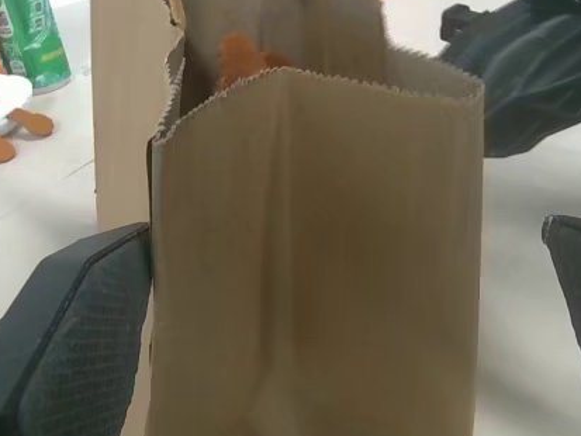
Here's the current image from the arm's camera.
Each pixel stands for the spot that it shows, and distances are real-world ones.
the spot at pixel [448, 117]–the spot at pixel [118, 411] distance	0.09 m
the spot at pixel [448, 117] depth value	0.12 m
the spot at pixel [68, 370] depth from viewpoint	0.07 m
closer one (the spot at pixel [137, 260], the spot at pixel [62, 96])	the spot at pixel [137, 260]
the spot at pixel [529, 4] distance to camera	0.16 m
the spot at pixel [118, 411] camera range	0.08 m
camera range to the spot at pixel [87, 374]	0.07 m
